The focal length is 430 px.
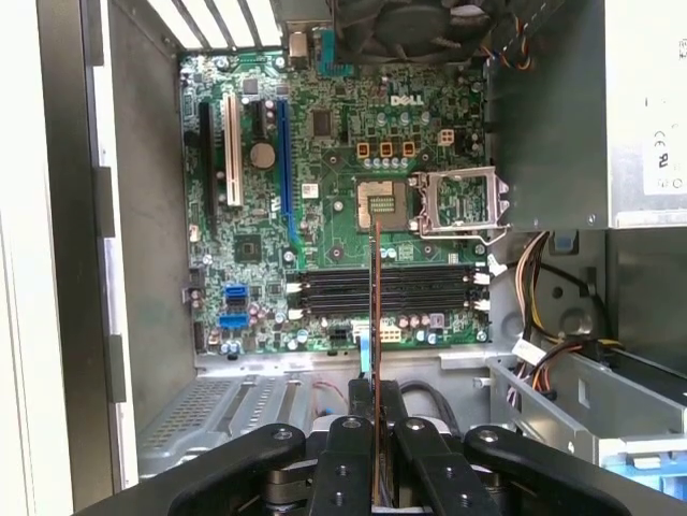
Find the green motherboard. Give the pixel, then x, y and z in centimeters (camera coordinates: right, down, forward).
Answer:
(321, 192), at (-1.8, -5.6, 34.5)

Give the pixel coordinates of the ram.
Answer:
(376, 323)

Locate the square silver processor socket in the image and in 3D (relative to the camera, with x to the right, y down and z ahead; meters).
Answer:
[376, 201], at (0.026, -0.049, 0.344)

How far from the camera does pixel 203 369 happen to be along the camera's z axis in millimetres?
356

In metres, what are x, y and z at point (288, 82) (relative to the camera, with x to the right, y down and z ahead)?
(-0.045, -0.145, 0.340)

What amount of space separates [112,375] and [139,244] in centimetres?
9.7

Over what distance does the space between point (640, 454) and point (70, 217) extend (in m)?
0.295

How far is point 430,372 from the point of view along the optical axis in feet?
1.211

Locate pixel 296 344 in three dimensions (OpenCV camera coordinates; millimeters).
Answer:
(-39, 68, 350)

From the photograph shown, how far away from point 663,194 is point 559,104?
3.04 inches

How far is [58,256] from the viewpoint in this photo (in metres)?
0.189

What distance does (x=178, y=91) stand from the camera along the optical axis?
0.337 m

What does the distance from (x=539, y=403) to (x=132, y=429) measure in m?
0.230

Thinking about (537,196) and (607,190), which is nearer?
(607,190)

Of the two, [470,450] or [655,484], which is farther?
[655,484]

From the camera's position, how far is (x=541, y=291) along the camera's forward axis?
36.3 centimetres

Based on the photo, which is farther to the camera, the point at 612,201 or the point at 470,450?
the point at 612,201

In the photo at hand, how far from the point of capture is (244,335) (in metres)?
0.349

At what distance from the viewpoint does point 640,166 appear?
0.206 m

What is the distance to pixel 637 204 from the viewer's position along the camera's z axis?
0.207 meters
